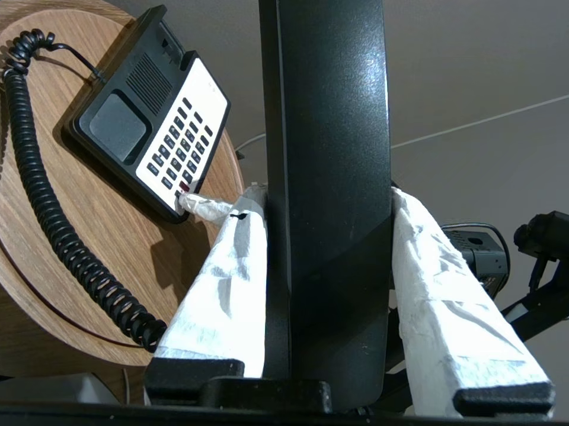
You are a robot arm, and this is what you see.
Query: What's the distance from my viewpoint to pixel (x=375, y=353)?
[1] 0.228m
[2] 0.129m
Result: [2]
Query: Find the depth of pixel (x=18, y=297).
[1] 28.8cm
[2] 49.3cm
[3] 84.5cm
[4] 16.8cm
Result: [1]
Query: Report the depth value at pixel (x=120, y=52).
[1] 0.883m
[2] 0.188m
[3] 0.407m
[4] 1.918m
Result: [3]
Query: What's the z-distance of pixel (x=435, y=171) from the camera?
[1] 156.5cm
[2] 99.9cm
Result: [2]
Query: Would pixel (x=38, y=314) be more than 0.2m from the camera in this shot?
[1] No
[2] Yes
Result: [2]
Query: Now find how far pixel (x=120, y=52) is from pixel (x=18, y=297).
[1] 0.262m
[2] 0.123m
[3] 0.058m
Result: [1]
